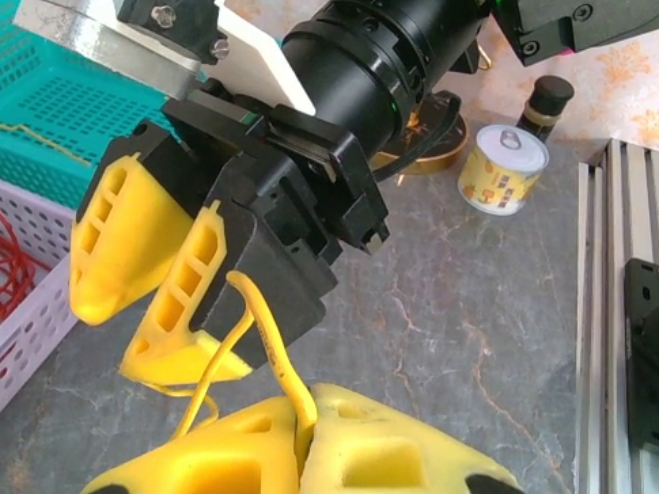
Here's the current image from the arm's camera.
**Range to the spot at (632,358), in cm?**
Roughly 46.5 cm from the viewpoint.

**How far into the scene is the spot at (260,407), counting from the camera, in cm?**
It's 8.4 cm away.

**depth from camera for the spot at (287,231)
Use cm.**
It's roughly 17.2 cm from the lens.

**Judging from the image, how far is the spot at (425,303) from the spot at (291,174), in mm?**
346 mm or so.

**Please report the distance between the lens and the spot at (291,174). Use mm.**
Roughly 159 mm.

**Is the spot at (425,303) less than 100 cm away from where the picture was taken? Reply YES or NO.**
YES.

